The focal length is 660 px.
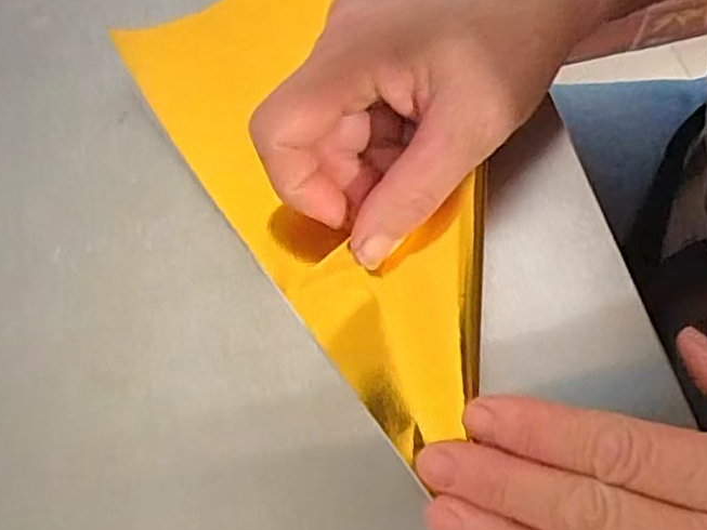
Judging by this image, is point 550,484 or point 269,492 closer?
point 550,484

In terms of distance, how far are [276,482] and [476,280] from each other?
9.7 cm

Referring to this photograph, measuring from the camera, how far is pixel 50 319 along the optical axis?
253 millimetres

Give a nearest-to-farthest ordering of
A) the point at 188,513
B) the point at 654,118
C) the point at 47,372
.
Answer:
the point at 188,513
the point at 47,372
the point at 654,118

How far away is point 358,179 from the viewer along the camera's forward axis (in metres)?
0.241

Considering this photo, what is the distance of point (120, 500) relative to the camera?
0.222 m

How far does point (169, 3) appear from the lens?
306 mm

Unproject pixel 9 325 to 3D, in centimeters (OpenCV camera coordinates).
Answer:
(-13.1, 2.3, 25.4)

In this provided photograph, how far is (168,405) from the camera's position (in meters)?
0.236

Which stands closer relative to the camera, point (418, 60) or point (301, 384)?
point (418, 60)

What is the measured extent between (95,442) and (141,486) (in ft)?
0.075

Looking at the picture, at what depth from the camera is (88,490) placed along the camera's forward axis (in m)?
0.224

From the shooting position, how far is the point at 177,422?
23.3 cm

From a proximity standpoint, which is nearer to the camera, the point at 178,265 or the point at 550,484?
the point at 550,484

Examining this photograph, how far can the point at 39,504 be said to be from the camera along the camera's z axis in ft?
0.731

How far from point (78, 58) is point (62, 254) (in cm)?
10.0

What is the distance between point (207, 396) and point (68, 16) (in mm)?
202

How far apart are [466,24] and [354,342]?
0.377ft

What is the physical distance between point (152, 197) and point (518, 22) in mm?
156

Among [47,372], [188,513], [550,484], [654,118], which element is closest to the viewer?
[550,484]

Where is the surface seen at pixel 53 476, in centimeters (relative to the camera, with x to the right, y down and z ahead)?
(-10.1, 7.1, 22.6)

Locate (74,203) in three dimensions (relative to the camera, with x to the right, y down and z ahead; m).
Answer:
(-0.115, -0.025, 0.273)

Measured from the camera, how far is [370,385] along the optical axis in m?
0.231
